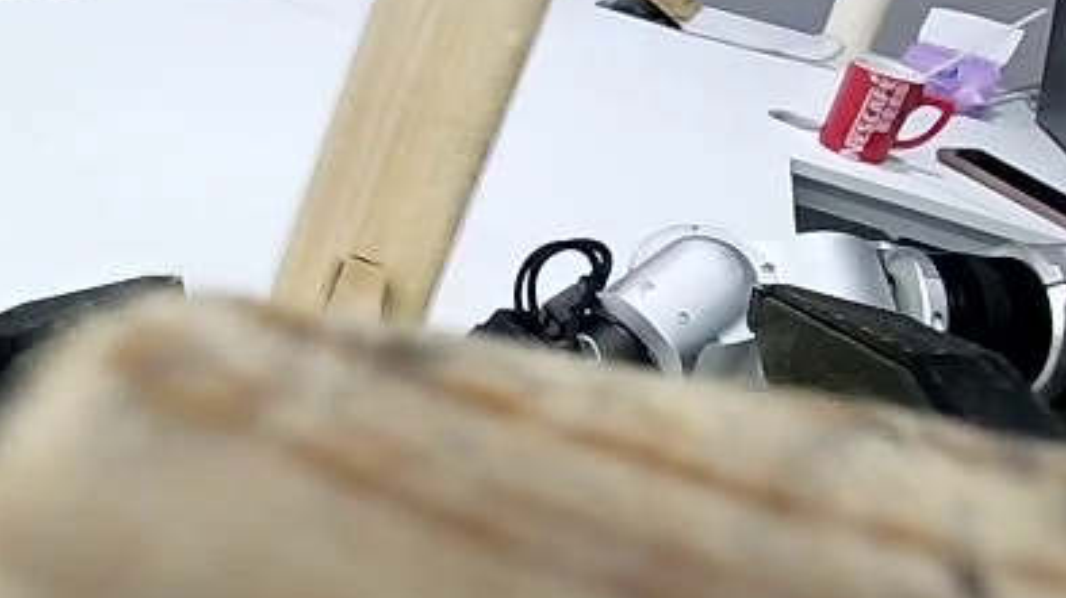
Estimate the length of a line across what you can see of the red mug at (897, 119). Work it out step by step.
Real size: about 10.8 cm
Endpoints: (837, 96), (936, 134)
Size in the image = sqrt((936 - 837)^2 + (134 - 96)^2) = 106 px
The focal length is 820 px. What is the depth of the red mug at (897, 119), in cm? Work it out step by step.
Depth = focal length * real size / size in the image = 820 * 10.8 / 106 = 83.5 cm
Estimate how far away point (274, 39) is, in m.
0.775
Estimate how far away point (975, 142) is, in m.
0.898
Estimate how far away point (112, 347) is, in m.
0.063
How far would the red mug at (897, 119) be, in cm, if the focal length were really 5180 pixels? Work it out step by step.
Depth = focal length * real size / size in the image = 5180 * 10.8 / 106 = 527.8 cm
